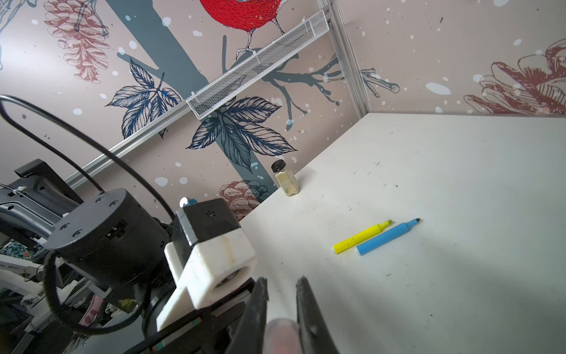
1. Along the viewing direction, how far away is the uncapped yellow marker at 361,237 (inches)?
14.9 inches
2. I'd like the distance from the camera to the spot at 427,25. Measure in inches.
19.2 inches
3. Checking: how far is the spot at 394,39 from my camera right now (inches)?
22.4 inches
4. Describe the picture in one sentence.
A robot gripper is over a white table holding a yellow marker, a blue marker and a small jar, with pink wallpaper patterned with leaves and branches behind.
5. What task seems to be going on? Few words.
Probably picking up markers
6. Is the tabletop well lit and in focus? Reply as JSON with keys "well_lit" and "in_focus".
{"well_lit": true, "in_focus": true}
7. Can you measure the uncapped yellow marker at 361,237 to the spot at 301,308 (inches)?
13.7 inches
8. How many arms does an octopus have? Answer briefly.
Eight arms
